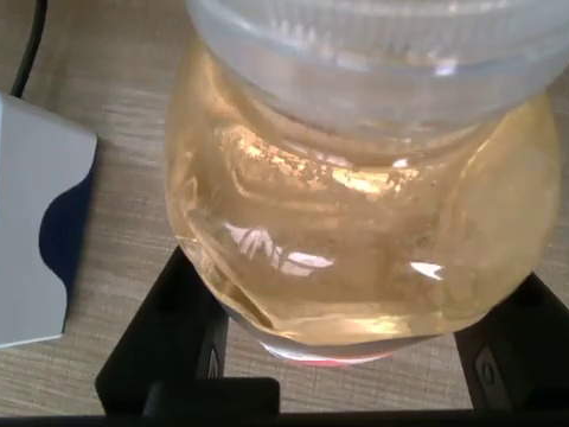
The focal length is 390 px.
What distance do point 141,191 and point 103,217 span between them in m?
0.022

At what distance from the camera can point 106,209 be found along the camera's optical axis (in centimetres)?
19.0

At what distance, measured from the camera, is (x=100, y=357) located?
179 millimetres

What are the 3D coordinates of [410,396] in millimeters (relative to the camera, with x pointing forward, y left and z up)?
(162, -53, -78)

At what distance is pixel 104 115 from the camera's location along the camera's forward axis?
0.199m

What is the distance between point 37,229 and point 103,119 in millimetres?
64

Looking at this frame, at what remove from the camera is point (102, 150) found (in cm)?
19.6

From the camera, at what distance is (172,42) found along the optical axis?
20.1 cm

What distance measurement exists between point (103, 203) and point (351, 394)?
0.476 feet

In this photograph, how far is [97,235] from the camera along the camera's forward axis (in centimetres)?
18.8

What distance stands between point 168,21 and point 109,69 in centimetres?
4.0

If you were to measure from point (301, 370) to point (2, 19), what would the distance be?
0.797 ft

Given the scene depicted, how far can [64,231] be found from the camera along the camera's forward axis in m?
0.181

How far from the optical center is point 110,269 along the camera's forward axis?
7.27 inches

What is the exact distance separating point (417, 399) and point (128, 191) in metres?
0.162

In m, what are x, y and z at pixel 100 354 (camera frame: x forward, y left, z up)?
(0.179, 0.084, -0.064)

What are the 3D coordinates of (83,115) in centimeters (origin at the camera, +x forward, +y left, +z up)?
(20.0, 10.3, 5.0)

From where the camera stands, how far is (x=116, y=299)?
182 mm
